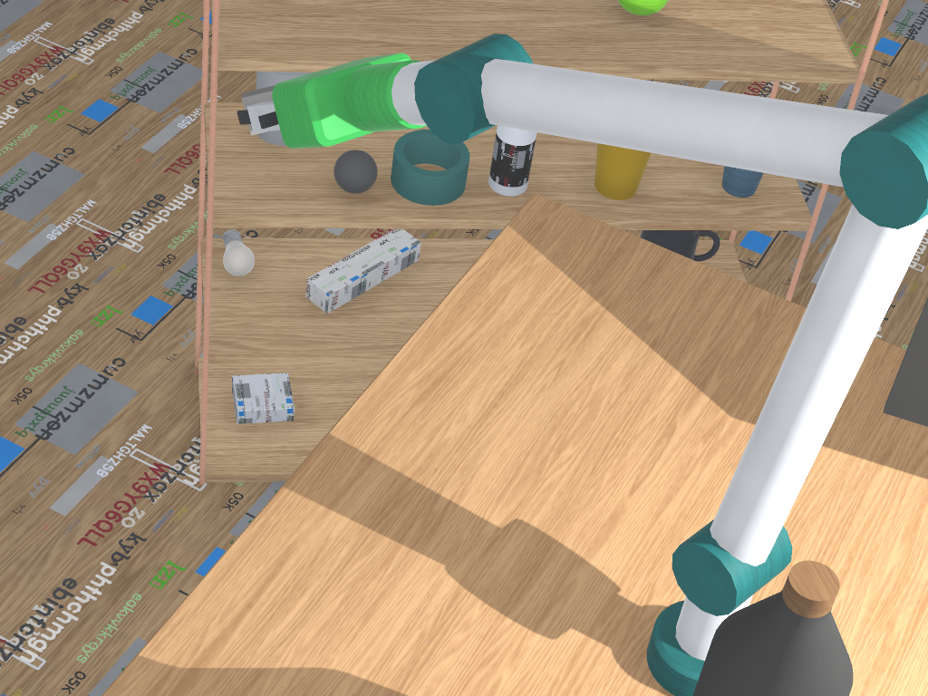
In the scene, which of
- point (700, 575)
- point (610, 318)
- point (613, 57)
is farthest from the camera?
point (613, 57)

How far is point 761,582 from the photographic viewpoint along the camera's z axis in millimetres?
1288

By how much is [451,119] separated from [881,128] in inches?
13.63

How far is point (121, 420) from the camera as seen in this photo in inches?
107.21

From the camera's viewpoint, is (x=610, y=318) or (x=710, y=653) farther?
(x=610, y=318)

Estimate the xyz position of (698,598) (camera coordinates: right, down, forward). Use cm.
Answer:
(16.7, 17.9, 130.0)

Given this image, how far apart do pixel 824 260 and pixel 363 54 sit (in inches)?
50.24

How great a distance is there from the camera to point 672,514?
1501 mm

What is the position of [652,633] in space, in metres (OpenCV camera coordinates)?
(0.142, 0.216, 1.377)

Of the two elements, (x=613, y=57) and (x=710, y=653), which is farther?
(x=613, y=57)

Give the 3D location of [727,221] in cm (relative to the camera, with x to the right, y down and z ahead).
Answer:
(35.1, -16.9, 242.9)

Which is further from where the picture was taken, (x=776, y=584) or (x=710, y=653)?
(x=776, y=584)

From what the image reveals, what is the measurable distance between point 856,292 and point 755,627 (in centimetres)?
20.8

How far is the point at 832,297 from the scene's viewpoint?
1.093m

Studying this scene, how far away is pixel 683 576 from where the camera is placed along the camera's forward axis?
1302mm

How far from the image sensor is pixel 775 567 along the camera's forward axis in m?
1.294

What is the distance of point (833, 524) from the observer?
1.515 meters

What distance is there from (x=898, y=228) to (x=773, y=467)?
233 mm

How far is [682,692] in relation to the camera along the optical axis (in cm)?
135.7

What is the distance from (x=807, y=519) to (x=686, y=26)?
0.970 metres

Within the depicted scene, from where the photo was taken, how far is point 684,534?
1.487 metres

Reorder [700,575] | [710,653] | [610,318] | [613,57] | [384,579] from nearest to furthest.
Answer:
[710,653] → [700,575] → [384,579] → [610,318] → [613,57]

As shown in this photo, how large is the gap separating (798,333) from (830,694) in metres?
0.223
